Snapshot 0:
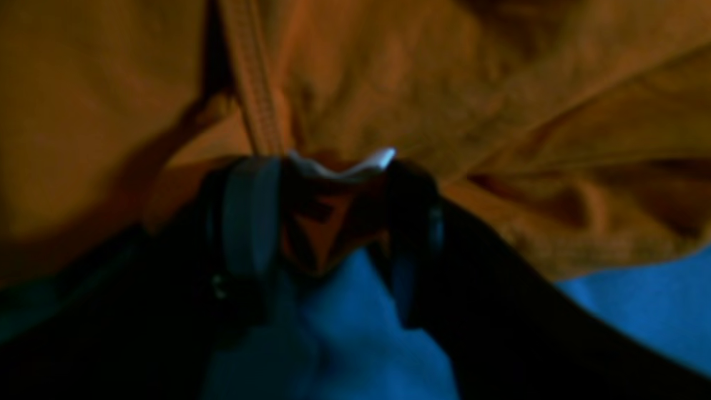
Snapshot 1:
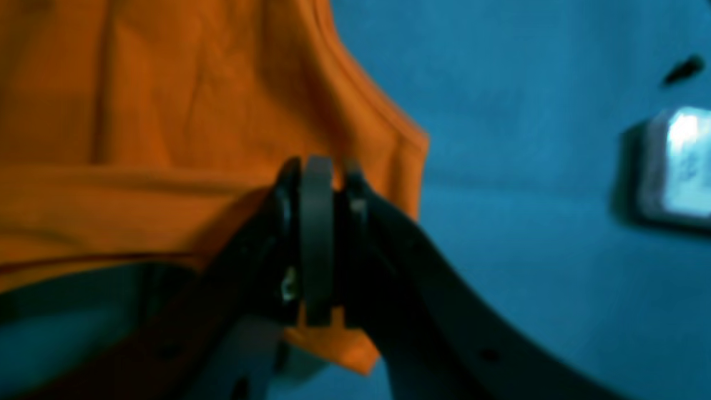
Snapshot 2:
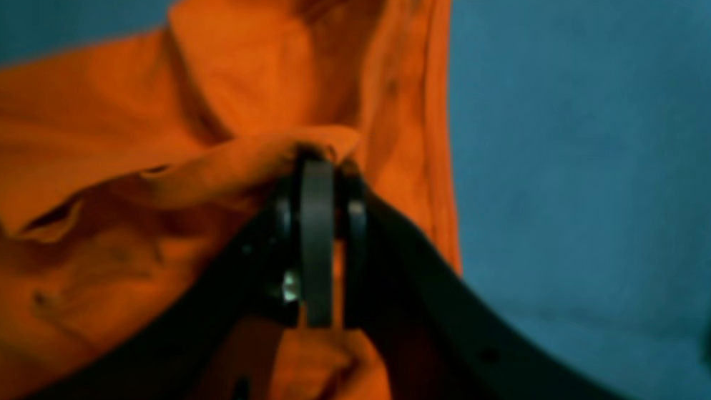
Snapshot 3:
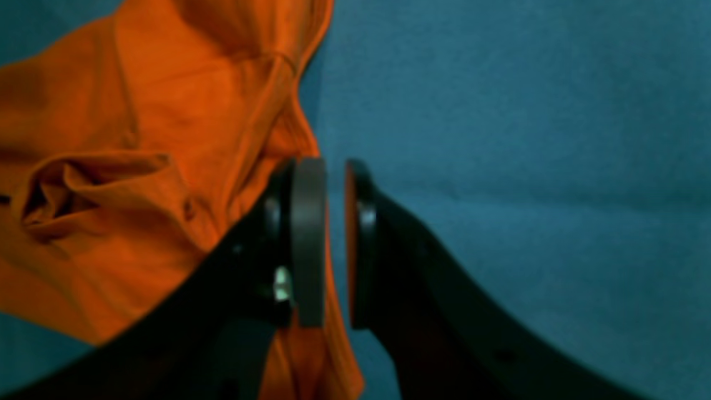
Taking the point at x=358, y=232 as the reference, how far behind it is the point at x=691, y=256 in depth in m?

0.041

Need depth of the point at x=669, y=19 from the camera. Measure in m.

0.135

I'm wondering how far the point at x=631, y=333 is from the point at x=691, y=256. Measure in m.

0.030

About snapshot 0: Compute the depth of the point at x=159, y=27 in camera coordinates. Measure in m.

0.090

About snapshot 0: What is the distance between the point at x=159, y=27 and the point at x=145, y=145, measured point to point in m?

0.028

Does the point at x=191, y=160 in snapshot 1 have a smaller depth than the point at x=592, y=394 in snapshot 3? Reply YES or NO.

NO

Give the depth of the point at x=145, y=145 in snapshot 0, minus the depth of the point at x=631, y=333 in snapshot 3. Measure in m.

-0.037

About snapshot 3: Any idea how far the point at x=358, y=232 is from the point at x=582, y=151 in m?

0.096

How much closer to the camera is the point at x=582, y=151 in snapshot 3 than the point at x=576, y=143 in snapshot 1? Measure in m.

0.059

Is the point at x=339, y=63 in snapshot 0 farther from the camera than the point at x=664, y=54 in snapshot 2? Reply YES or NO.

NO

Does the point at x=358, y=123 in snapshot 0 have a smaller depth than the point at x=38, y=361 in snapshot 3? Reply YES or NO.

YES

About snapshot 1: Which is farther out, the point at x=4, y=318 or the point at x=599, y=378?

point at x=599, y=378

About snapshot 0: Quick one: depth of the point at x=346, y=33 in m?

0.101

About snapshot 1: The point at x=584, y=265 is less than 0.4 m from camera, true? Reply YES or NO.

YES

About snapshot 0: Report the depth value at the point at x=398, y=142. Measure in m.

0.103

